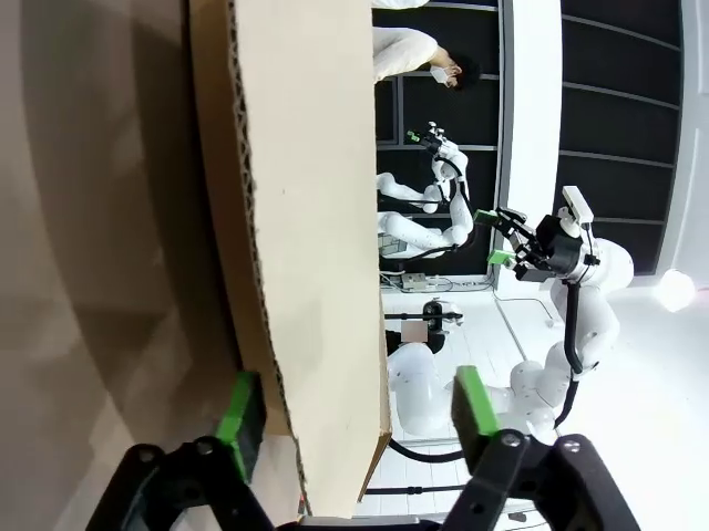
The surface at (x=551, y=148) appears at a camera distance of 4152 millimetres.
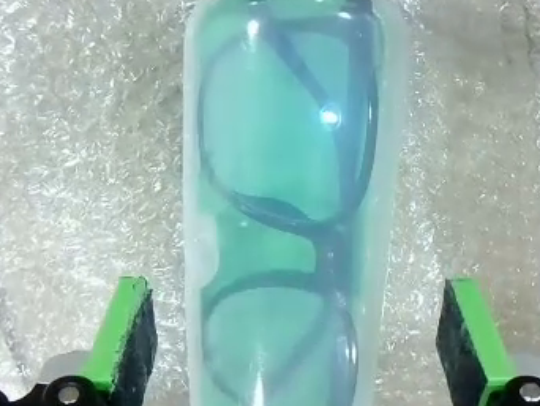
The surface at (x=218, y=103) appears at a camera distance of 153 millimetres.
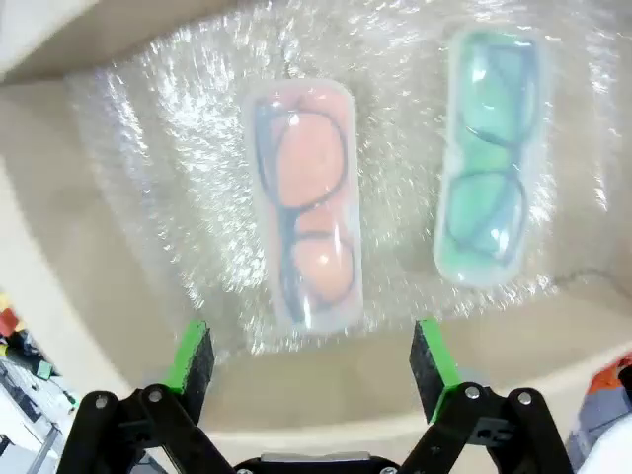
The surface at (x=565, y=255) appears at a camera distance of 230 millimetres.
